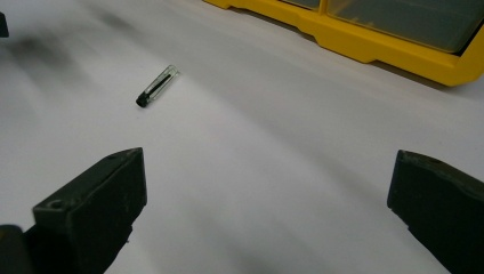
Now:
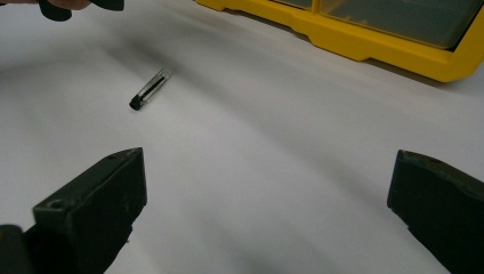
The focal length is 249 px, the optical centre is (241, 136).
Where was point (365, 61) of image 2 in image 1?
[372, 63]
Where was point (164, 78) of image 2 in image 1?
[171, 75]
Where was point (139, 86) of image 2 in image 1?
[146, 83]
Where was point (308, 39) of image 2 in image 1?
[314, 40]
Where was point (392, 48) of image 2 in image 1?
[398, 51]
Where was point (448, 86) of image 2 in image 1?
[453, 90]
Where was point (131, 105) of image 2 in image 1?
[138, 102]
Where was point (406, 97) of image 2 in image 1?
[412, 100]
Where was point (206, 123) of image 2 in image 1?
[212, 122]
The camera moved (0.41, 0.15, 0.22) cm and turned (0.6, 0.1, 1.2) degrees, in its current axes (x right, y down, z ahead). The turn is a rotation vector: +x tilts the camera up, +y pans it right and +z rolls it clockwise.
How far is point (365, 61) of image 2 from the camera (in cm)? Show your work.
Same point in image 1: (372, 63)
Lens distortion: small
Corrected for the turn = (372, 63) rotated by (-0.6, -0.1, -1.2) degrees = (370, 63)
Parallax in x = 370 - 365 = 5 px, too small to triangulate
Estimated depth ≈ 22.4 cm
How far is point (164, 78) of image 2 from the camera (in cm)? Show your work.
Same point in image 1: (171, 75)
Lens distortion: small
Corrected for the turn = (171, 75) rotated by (-0.6, -0.1, -1.2) degrees = (169, 79)
Parallax in x = 169 - 164 = 5 px, too small to triangulate
Estimated depth ≈ 23.6 cm
